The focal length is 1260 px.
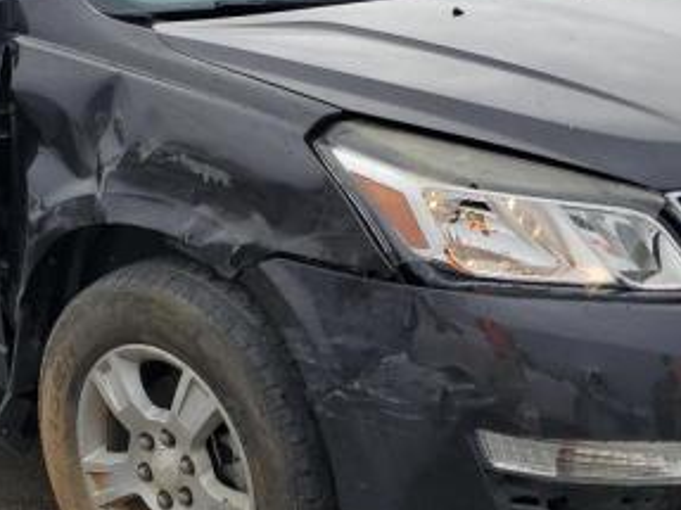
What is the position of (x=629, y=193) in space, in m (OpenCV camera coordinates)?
(0.48, -0.10, 2.16)

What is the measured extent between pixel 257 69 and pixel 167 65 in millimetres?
212

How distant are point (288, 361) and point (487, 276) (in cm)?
41

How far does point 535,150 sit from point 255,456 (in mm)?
745

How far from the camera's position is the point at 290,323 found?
88.3 inches

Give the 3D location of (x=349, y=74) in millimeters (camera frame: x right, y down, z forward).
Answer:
(17, -338, 2360)

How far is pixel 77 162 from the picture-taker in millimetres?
2608

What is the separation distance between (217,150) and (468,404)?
26.5 inches

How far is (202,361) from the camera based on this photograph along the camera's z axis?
236cm

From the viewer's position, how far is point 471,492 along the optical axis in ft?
6.97

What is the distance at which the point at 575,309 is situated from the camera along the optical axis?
2086 millimetres

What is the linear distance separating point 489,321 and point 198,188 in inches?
25.1

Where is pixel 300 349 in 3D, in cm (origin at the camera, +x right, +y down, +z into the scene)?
(-7, 17, 223)

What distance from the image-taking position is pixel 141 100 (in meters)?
2.50

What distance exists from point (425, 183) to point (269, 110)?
342 mm

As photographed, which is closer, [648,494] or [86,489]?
[648,494]

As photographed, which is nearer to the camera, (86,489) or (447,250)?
(447,250)

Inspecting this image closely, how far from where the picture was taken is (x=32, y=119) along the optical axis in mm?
2712

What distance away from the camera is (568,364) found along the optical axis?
2064 millimetres

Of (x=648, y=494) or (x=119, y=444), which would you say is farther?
(x=119, y=444)

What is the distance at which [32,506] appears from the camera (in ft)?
10.8
